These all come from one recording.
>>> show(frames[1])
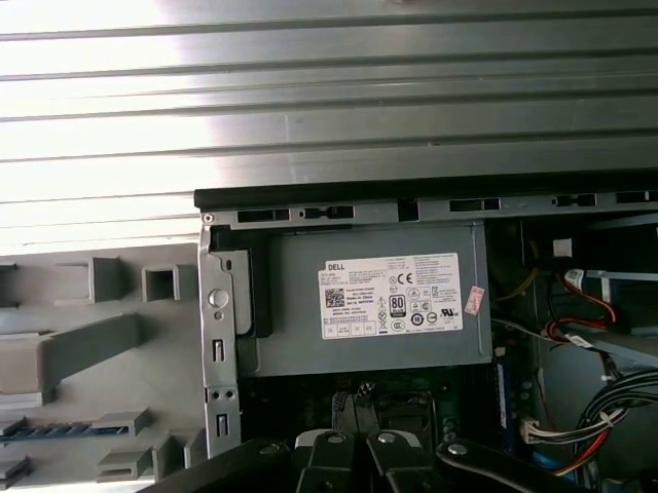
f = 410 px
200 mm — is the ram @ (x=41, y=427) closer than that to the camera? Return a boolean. False
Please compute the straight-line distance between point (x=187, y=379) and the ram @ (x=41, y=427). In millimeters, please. 134 mm.
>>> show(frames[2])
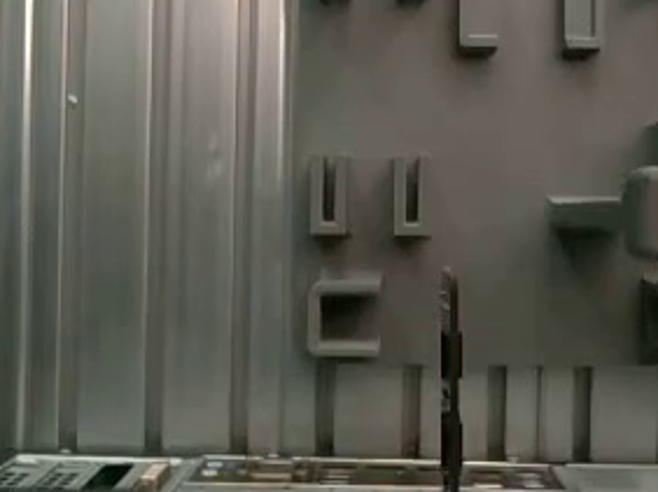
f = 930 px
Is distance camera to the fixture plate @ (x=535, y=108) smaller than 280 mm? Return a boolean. False
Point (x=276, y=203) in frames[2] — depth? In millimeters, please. 429 mm.
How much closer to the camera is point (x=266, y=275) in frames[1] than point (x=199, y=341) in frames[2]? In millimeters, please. 214 mm.
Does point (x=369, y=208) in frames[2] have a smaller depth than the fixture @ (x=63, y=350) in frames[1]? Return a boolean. False
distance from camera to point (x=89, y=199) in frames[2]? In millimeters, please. 435 mm.
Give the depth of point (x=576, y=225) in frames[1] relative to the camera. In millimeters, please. 232 mm.
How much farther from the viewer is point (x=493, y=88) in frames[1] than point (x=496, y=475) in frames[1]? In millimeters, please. 301 mm.
